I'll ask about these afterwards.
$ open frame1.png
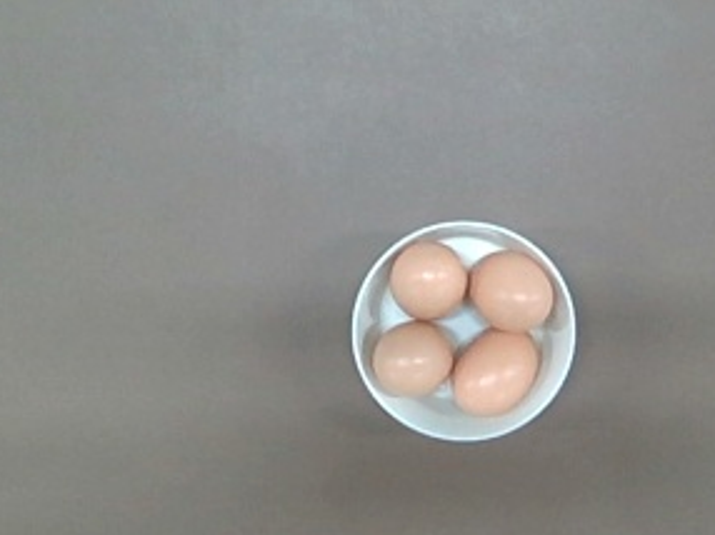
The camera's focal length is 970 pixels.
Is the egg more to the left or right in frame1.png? right
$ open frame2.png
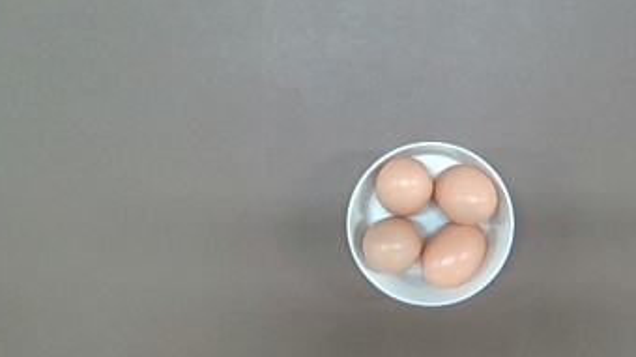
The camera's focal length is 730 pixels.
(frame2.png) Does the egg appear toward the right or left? right
